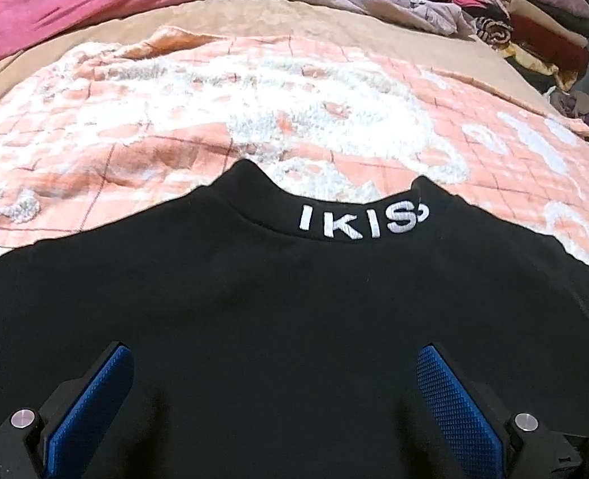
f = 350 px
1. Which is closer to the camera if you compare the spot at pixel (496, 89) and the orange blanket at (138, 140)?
The orange blanket at (138, 140)
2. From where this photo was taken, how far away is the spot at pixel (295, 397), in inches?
Approx. 5.2 inches
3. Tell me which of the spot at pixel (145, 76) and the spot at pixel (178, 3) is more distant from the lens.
The spot at pixel (178, 3)
